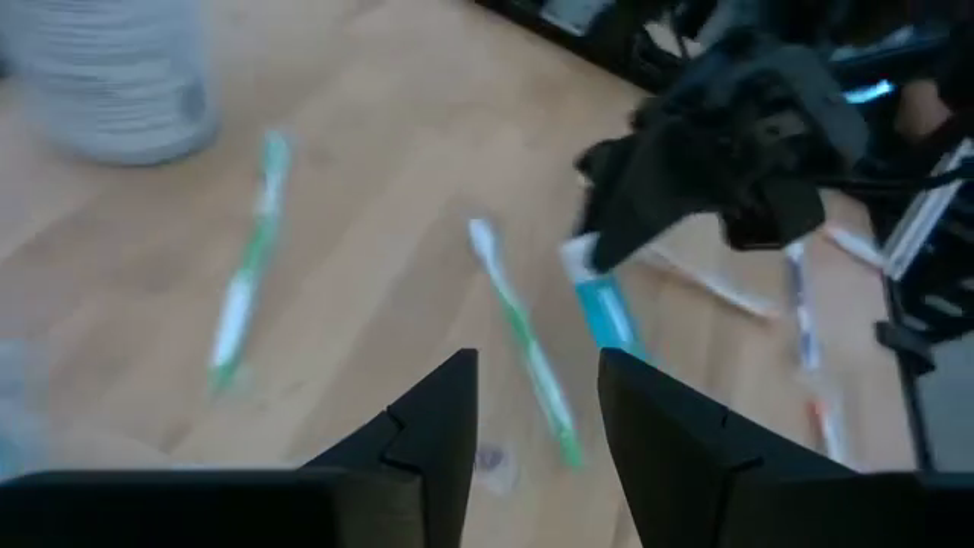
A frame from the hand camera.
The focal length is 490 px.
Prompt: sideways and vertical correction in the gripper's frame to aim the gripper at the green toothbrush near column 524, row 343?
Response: right by 1.1 cm and down by 9.6 cm

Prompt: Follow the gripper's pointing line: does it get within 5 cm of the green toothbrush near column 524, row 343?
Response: no

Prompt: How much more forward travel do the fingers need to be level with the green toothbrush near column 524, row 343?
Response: around 19.6 cm

